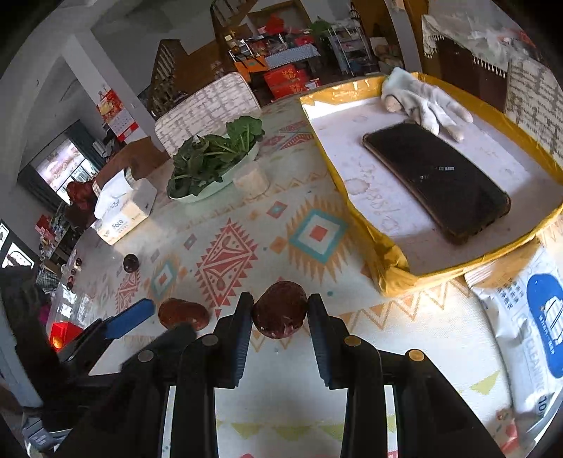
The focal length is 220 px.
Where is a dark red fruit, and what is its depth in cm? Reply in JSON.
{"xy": [280, 310], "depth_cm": 10.5}
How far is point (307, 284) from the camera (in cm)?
14.9
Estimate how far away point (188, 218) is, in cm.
27.3
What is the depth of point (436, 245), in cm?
11.7
